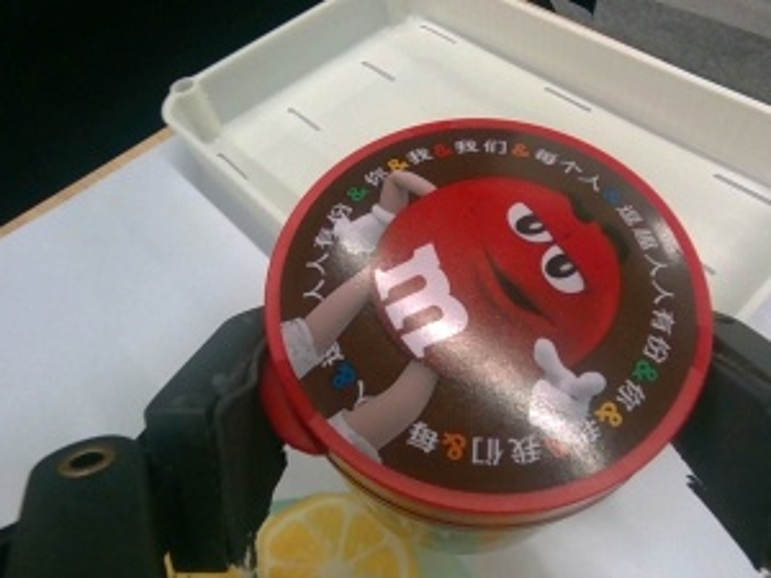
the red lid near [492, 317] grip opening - 0.064 m
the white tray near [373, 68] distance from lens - 0.378 m
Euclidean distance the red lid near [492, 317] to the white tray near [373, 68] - 0.343 m
